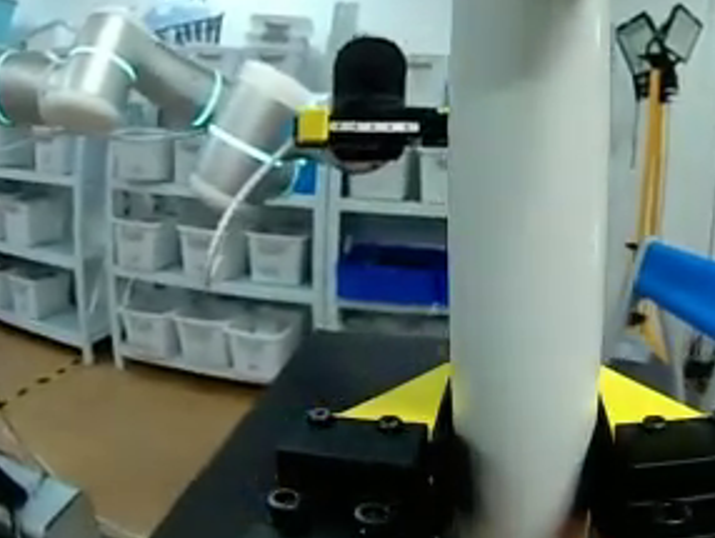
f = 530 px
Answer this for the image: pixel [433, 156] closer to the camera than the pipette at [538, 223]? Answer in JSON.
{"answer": false}
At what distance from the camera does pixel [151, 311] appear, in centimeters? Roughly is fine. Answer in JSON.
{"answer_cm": 261}
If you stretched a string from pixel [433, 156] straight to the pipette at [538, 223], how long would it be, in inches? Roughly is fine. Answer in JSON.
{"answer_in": 85}
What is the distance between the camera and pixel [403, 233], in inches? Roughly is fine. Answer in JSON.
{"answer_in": 109}
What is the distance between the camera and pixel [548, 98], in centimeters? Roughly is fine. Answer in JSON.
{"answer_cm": 7}
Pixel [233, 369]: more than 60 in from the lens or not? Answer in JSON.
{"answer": true}
